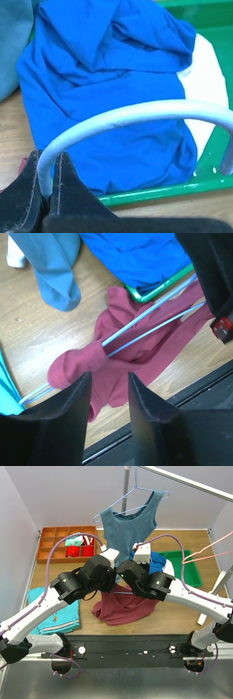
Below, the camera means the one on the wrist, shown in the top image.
Can you see whether the garment at (112, 67) or the point at (36, 96) is farther from the camera? the garment at (112, 67)
I'm trying to figure out how much farther back the point at (6, 21) is than the point at (45, 187). Any idea, in centimetres? approx. 26.3cm
What distance is the point at (149, 206) from the camera at, in centimetres? approx. 41.3cm
From this vantage point, how far off is the point at (191, 11), in centimetres? approx. 46.2cm
Depth reading at the point at (225, 185), in centimetres? approx. 37.5cm
What distance separates the point at (144, 65) from the camera, in centimetres? approx. 43.2cm
